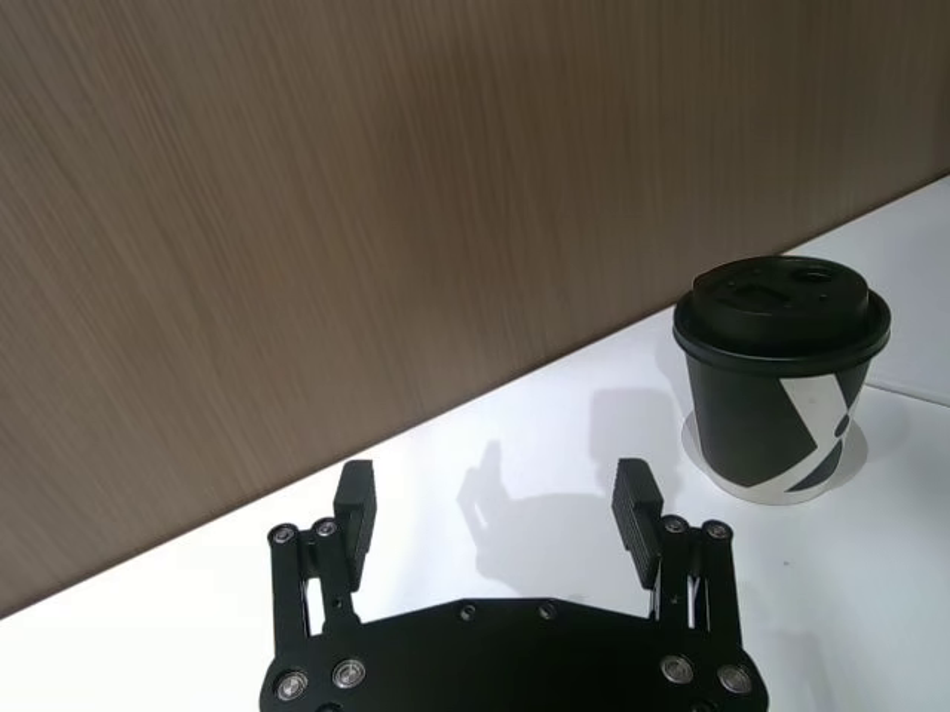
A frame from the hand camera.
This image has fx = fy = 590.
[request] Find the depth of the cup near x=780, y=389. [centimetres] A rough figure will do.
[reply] 24 centimetres
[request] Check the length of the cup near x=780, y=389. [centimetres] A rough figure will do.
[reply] 12 centimetres
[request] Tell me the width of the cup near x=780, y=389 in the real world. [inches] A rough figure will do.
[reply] 3 inches
